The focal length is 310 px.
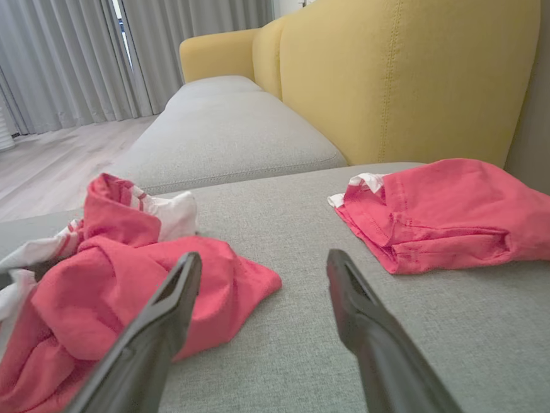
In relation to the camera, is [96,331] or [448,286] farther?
[448,286]

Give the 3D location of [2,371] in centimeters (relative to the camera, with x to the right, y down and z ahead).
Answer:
(-16.3, 9.8, 16.5)

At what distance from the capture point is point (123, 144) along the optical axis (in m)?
2.401

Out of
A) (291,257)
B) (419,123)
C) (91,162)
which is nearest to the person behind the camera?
(291,257)

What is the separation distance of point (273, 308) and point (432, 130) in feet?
1.743

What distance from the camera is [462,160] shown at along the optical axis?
0.316 meters

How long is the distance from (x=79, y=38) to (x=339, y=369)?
3918 millimetres

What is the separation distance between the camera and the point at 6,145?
2.705m

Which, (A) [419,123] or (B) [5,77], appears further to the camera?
(B) [5,77]

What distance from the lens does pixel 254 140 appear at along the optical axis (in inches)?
29.51

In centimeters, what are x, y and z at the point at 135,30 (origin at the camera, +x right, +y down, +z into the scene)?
(-139.2, -174.5, 315.4)

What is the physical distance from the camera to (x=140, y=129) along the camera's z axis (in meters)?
2.816

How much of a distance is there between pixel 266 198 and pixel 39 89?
390.6 centimetres

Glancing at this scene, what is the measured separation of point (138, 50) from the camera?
3221 mm

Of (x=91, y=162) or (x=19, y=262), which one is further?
(x=91, y=162)

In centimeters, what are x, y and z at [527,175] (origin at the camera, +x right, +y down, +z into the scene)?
(51.2, -6.2, 65.1)

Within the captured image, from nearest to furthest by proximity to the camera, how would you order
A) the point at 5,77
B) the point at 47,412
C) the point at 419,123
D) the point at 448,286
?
the point at 47,412 < the point at 448,286 < the point at 419,123 < the point at 5,77

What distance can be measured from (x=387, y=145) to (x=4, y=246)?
0.641 m

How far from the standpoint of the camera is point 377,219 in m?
0.313

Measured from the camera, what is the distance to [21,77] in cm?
311.7

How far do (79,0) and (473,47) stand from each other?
367.2cm

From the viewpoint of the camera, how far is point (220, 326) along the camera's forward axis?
200 mm

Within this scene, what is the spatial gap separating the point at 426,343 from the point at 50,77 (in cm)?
408.7
